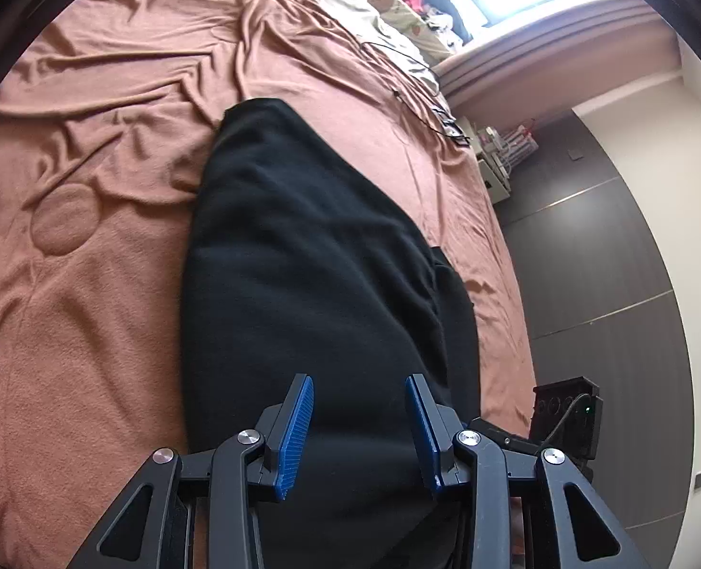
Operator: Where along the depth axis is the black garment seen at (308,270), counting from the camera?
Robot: 18.5 cm
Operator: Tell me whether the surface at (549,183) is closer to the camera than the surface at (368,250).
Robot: No
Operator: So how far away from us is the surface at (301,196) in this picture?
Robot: 20.6 cm
